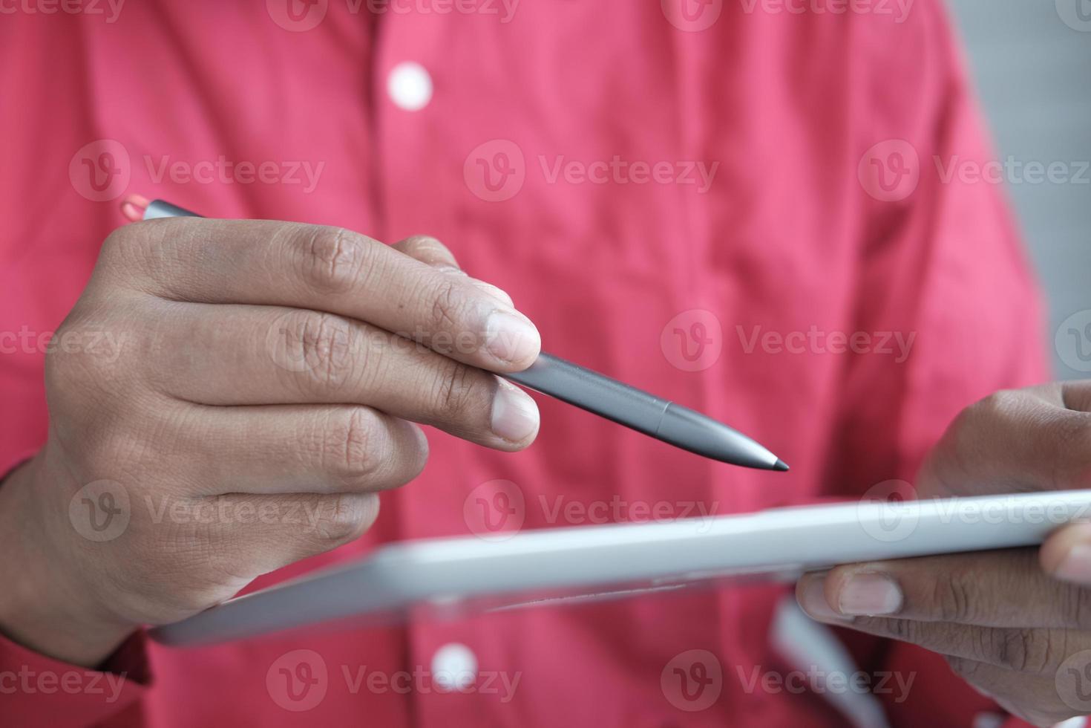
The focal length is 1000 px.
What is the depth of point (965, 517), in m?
0.17
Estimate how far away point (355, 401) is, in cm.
19.4
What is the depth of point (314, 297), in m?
0.19
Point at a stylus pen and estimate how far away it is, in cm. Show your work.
Position in the image: (615, 400)
Edges: (144, 209), (786, 466)
Span in the image = sqrt((786 - 144)**2 + (466 - 209)**2) = 692 px
Real span ~ 13.5 cm
Depth = focal length * real span / span in the image = 1000 * 13.5 / 692 = 19.5 cm
